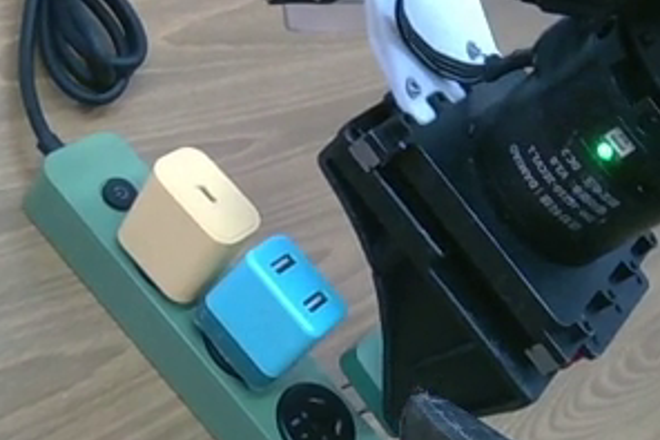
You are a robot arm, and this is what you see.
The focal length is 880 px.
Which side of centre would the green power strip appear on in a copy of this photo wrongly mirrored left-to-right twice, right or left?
left
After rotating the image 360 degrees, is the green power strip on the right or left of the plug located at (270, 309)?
left
